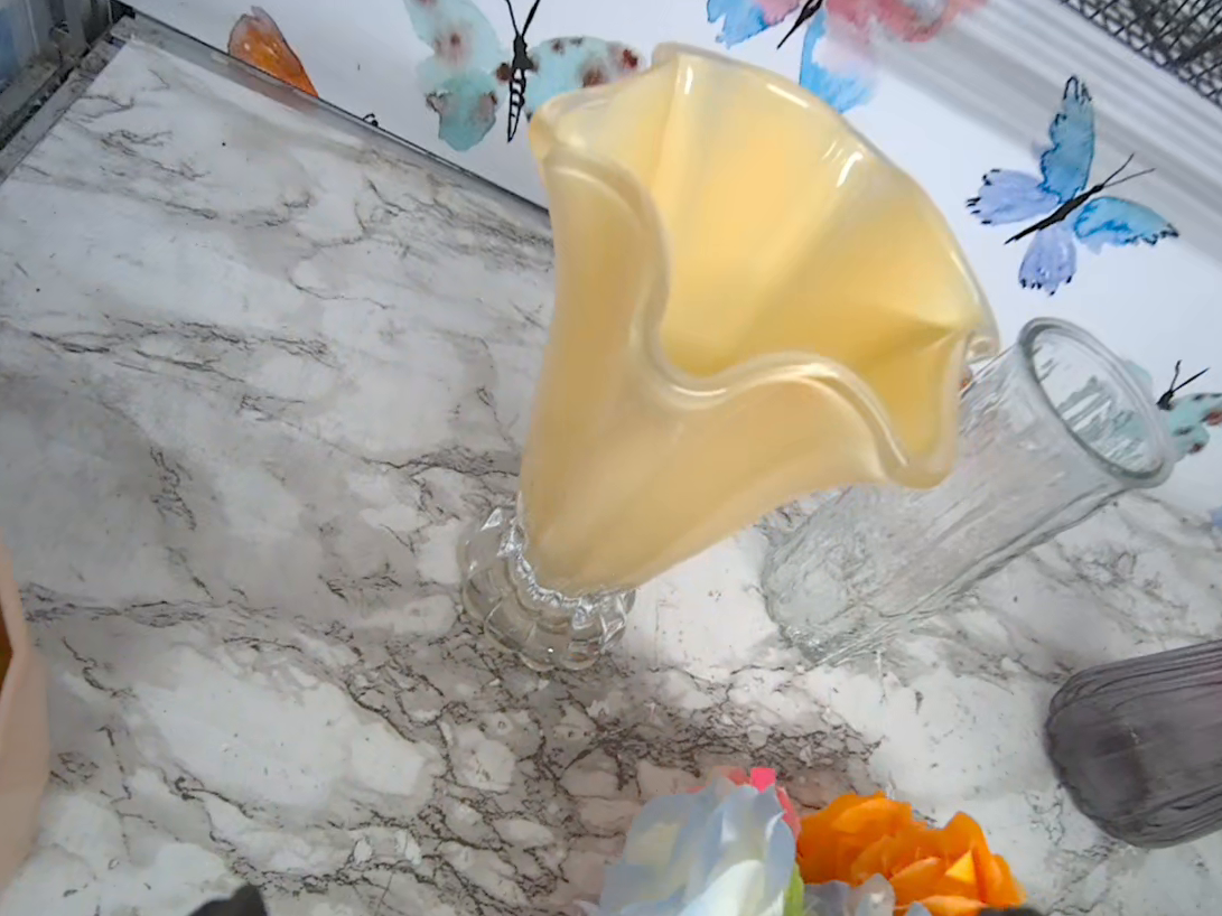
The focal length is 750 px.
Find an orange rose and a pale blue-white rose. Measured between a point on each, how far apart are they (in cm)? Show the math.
Orange rose: at (863, 838), depth ≈ 32.7 cm
Pale blue-white rose: at (690, 903), depth ≈ 20.9 cm
Difference across the image ≈ 9.2 cm
Depth difference = 32.7 − 20.9 = 11.8 cm
Distance = √(difference across the image² + depth difference²) = √(9.2² + 11.8²) = 15.0 cm
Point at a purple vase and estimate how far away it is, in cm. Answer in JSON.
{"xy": [1199, 735], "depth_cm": 39.3}
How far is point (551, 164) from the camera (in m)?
0.19
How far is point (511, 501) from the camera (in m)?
0.39
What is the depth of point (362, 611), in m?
0.34
